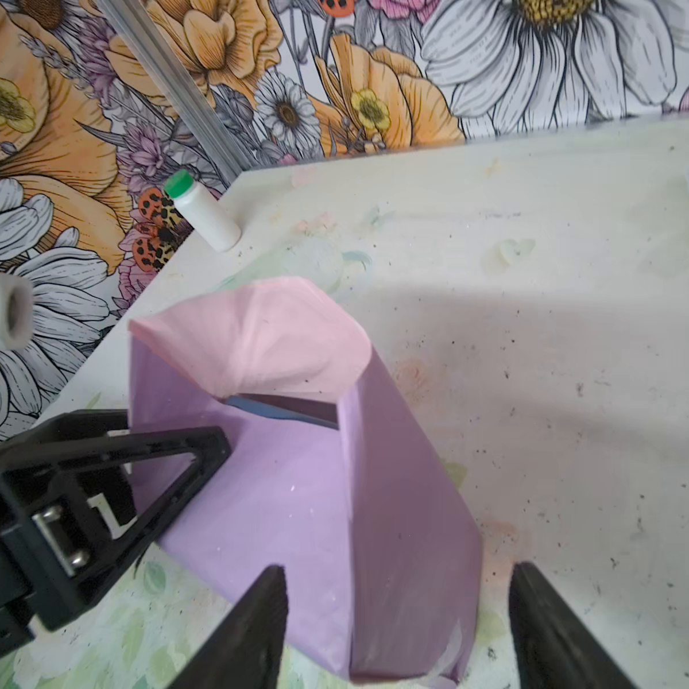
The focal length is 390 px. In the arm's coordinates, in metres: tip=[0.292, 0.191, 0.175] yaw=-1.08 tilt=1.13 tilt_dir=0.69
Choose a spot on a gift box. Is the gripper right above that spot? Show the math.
Gift box: at (260, 494)
Going straight down, the gripper lands at: (507, 627)
Error right in the picture ≈ -0.079 m
Error up in the picture ≈ 0.042 m
Picture right, in the arm's axes = (cos(yaw), sin(yaw)) = (cos(-1.08), sin(-1.08)) = (0.471, -0.882)
Picture up, in the arm's axes = (-sin(yaw), cos(yaw)) = (0.882, 0.471)
Move = error right × picture right + error up × picture up = -0.079 × (0.471, -0.882) + 0.042 × (0.882, 0.471) = (0.000, 0.089) m
Target = tip + move = (0.292, 0.191) + (0.000, 0.089) = (0.292, 0.280) m
Length of the move = √(0.000² + 0.089²) = 0.089 m
Lined up (within 0.02 m)? 0.089 ≥ 0.02, so no
